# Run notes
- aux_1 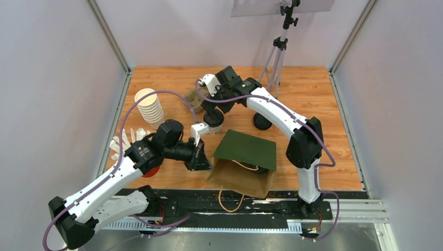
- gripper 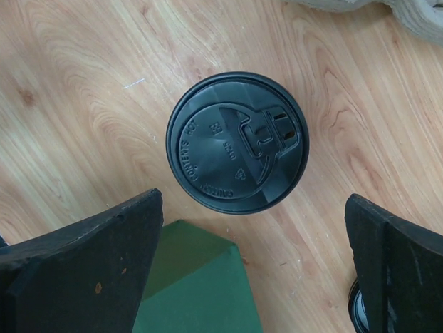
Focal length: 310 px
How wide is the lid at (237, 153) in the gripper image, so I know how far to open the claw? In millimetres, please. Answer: About 85 millimetres.
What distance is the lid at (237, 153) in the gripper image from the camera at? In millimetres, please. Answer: About 182 millimetres.
